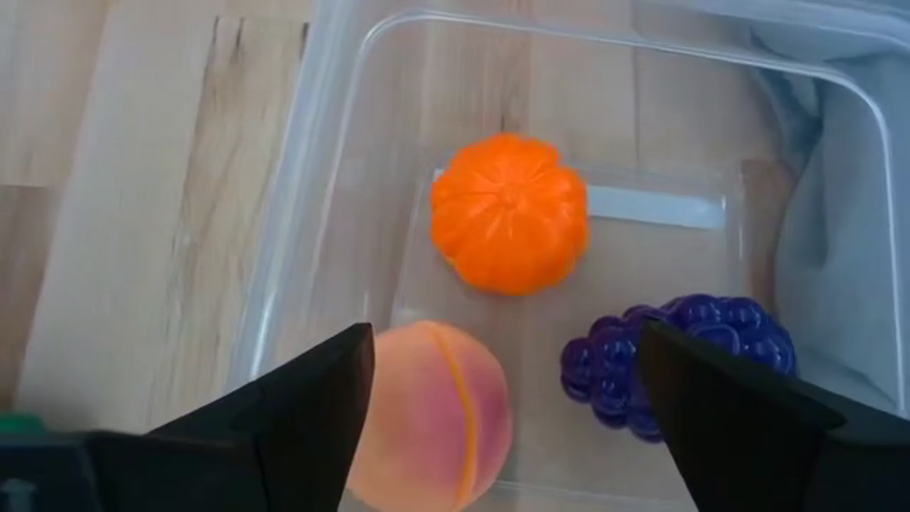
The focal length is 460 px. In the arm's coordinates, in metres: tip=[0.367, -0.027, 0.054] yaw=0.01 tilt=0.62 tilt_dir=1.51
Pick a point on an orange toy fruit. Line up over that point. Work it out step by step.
Orange toy fruit: pixel (506, 198)
Spot straight below the gripper: (490, 349)
Gap right in the image ≈ 0.004 m
Gap up in the image ≈ 0.043 m
Image right, in the arm's axes = (cos(yaw), sin(yaw)) = (cos(0.01), sin(0.01)) = (1.000, 0.010)
Image up, in the arm's axes = (-sin(yaw), cos(yaw)) = (-0.010, 1.000)
Move = gap right · image right + gap up · image up = 0.004 · (1.000, 0.010) + 0.043 · (-0.010, 1.000) = (0.004, 0.043) m
Target = tip + move = (0.367, -0.027) + (0.004, 0.043) = (0.371, 0.016) m
Length of the move = √(0.004² + 0.043²) = 0.043 m
Lined up before moving (within 0.02 m)? 0.043 ≥ 0.02, so no
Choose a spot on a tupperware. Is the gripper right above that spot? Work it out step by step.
Tupperware: pixel (721, 108)
Spot straight below the gripper: (490, 349)
Gap right in the image ≈ 0.101 m
Gap up in the image ≈ 0.100 m
Image right, in the arm's axes = (cos(yaw), sin(yaw)) = (cos(0.01), sin(0.01)) = (1.000, 0.010)
Image up, in the arm's axes = (-sin(yaw), cos(yaw)) = (-0.010, 1.000)
Move = gap right · image right + gap up · image up = 0.101 · (1.000, 0.010) + 0.100 · (-0.010, 1.000) = (0.100, 0.101) m
Target = tip + move = (0.367, -0.027) + (0.100, 0.101) = (0.467, 0.074) m
Length of the move = √(0.100² + 0.101²) = 0.142 m
Lined up (within 0.02 m)? 0.142 ≥ 0.02, so no
